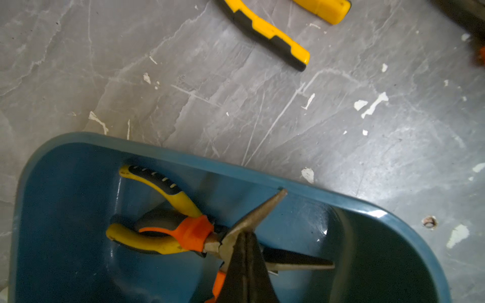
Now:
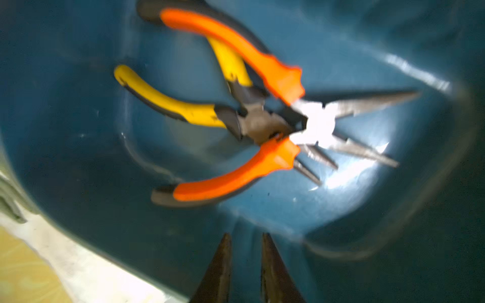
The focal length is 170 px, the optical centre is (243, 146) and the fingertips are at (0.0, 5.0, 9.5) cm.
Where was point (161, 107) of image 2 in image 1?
[141, 249]
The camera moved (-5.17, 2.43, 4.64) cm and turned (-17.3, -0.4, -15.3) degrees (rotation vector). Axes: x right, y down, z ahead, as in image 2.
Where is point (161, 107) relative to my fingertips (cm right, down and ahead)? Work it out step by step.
Same point in image 1: (141, 249)
Lens distortion: small, but non-square pixels can throw off triangulation
Depth by eye ≈ 11.6 cm
Right of the camera ≈ -5.6 cm
Down from the camera ≈ -2.5 cm
From the fingertips = (right, down, depth) − fingertips = (-5.6, -2.5, 11.6) − (0.0, 5.0, 9.5) = (-5.6, -7.5, 2.1) cm
Between the fingers? no
